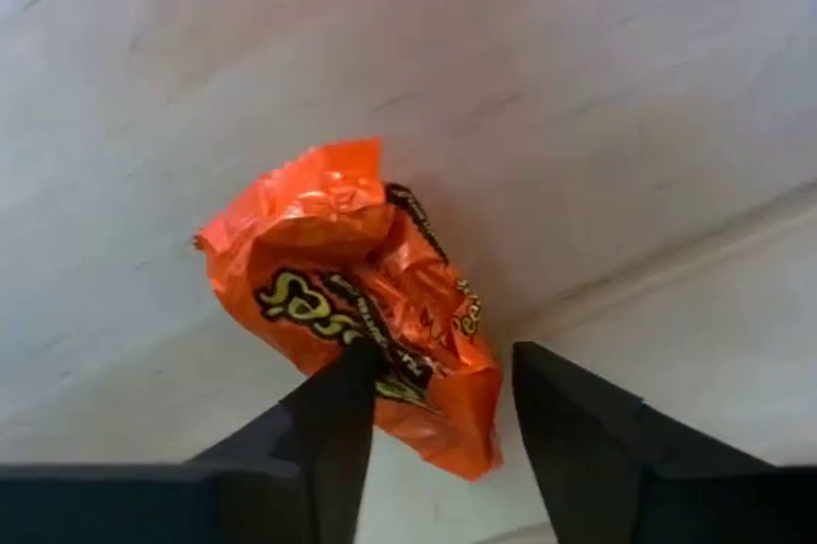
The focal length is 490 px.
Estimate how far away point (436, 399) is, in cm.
9.4
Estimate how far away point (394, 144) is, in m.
0.103
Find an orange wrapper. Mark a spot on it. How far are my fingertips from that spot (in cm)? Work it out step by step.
Where the fingertips would meet: pixel (446, 362), depth ~ 11.0 cm
Orange wrapper: pixel (333, 272), depth ~ 9.5 cm
Forward = object depth - fingertip depth = 9.5 - 11.0 = -1.5 cm
Right of the fingertips ~ -2.3 cm
Down from the fingertips ~ -2.0 cm
Straight-line distance = sqrt(forward**2 + right**2 + down**2) = sqrt((-1.5)**2 + (-2.3)**2 + (-2.0)**2) = 3.4 cm
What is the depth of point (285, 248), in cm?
9.2
